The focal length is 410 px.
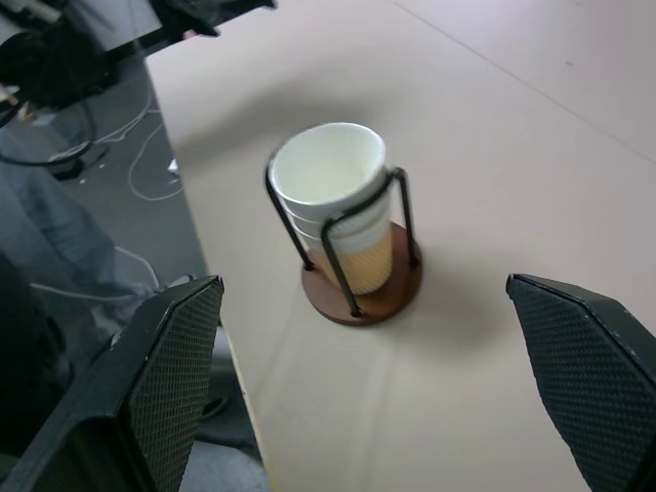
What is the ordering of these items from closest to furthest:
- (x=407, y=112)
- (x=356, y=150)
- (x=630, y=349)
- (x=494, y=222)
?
(x=630, y=349), (x=356, y=150), (x=494, y=222), (x=407, y=112)

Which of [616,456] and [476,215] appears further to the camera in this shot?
[476,215]

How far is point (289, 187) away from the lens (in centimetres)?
24.4

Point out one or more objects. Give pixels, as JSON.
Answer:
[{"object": "dark floor", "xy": [93, 173]}]

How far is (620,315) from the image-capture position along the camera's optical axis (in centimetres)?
7.2

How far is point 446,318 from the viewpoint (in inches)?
11.52

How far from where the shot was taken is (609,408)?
0.067 m

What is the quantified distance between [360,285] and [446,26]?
0.415m

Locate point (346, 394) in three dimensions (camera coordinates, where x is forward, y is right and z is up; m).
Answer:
(0.281, 0.017, -0.103)

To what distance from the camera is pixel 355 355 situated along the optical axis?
295 mm

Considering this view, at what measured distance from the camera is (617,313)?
0.073 meters

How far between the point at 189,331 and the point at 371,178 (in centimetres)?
16.1

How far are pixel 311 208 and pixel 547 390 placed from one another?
0.155m

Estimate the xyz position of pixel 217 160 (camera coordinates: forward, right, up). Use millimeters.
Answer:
(472, -123, 100)

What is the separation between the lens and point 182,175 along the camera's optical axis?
1.557 ft

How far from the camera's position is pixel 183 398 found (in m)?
0.075

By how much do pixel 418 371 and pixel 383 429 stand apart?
45 millimetres
